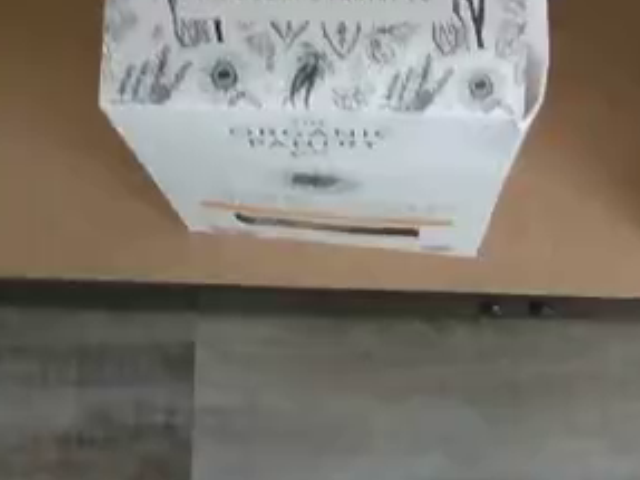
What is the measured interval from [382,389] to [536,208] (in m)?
0.117

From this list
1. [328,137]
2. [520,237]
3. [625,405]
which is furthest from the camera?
[625,405]

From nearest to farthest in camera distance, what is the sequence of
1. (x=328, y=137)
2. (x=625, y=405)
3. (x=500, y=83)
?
(x=500, y=83)
(x=328, y=137)
(x=625, y=405)

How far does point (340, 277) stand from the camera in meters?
0.551

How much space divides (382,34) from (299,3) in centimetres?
2.5

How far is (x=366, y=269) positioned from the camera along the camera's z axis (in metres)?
0.550

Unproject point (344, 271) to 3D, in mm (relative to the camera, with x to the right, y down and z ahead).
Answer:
(10, 13, 550)

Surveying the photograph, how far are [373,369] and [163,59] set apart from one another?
0.269 metres

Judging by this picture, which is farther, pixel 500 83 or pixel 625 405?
pixel 625 405

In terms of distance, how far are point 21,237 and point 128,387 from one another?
97 millimetres

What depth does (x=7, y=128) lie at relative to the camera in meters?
0.567

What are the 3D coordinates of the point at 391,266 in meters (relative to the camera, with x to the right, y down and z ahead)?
(0.029, 0.011, 0.550)

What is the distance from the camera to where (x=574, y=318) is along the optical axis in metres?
0.612

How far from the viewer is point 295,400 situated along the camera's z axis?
2.007 feet

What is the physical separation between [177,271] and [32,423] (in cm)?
12.0

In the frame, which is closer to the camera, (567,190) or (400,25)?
(400,25)

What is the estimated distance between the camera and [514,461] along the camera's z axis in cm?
60.1

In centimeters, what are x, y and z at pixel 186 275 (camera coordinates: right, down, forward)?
(-5.5, 1.5, 55.3)

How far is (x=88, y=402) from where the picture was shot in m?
0.616

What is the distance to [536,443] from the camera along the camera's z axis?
0.602m

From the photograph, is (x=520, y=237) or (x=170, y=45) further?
(x=520, y=237)

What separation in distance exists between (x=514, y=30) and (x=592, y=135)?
0.651 ft

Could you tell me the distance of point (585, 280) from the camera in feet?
1.790
